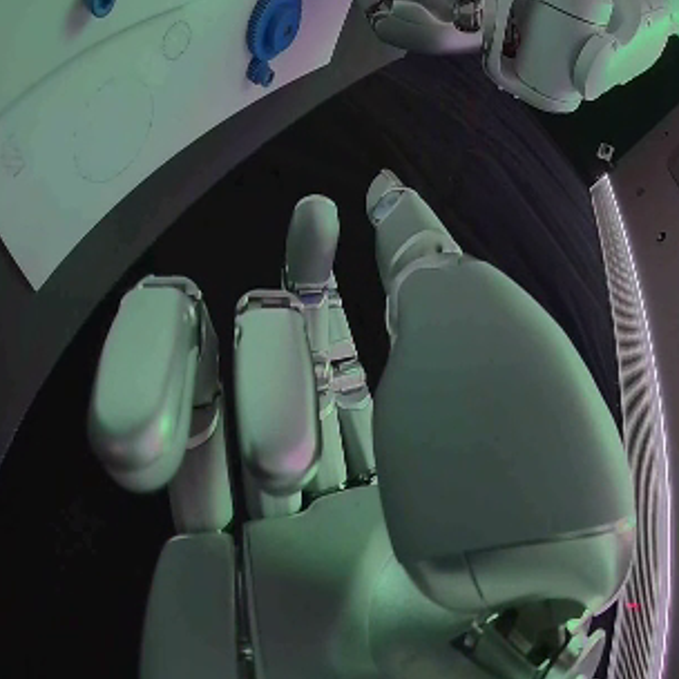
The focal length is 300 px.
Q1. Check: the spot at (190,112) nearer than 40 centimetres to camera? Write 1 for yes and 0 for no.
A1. 1

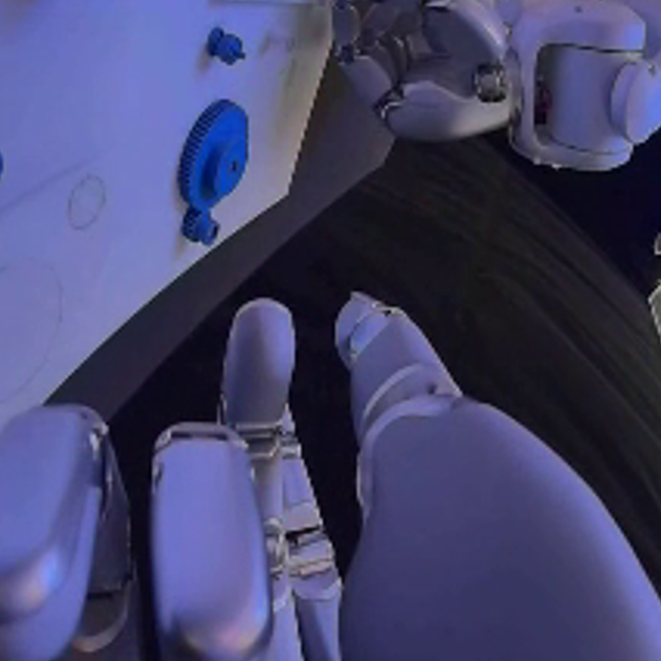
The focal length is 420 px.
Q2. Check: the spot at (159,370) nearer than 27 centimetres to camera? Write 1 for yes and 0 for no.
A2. 0

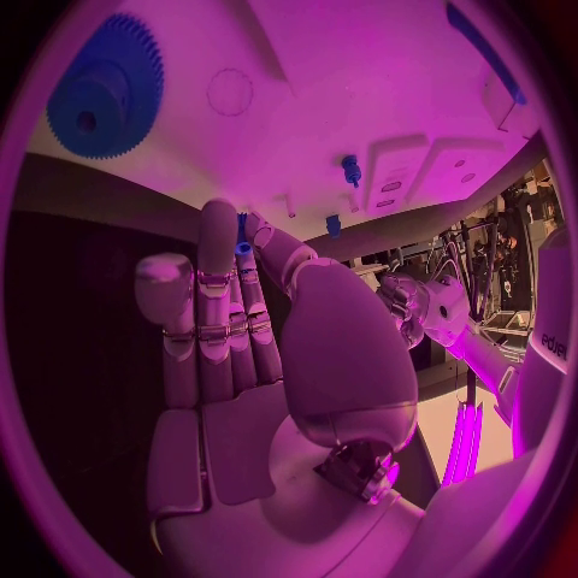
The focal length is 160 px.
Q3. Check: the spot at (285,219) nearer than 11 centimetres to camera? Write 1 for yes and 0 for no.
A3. 0

